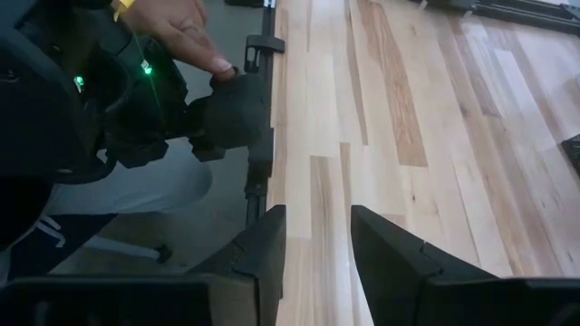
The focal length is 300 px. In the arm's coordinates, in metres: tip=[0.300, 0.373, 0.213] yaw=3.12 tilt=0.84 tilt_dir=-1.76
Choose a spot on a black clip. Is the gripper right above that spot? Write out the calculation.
Black clip: at (265, 43)
Where the gripper would land: (259, 275)
Gap right in the picture ≈ -0.010 m, after correcting for the viewing angle (in raw pixels, the point is right of the landing spot)
Gap up in the picture ≈ 0.343 m
Picture right, in the arm's axes = (cos(yaw), sin(yaw)) = (cos(3.12), sin(3.12)) = (-1.000, 0.022)
Picture up, in the arm's axes = (-sin(yaw), cos(yaw)) = (-0.022, -1.000)
Move = gap right × picture right + gap up × picture up = -0.010 × (-1.000, 0.022) + 0.343 × (-0.022, -1.000) = (0.002, -0.343) m
New position = tip + move = (0.300, 0.373) + (0.002, -0.343) = (0.302, 0.030) m
Length of the move = √(0.002² + (-0.343)²) = 0.343 m
Lined up (within 0.02 m)? 0.343 ≥ 0.02, so no
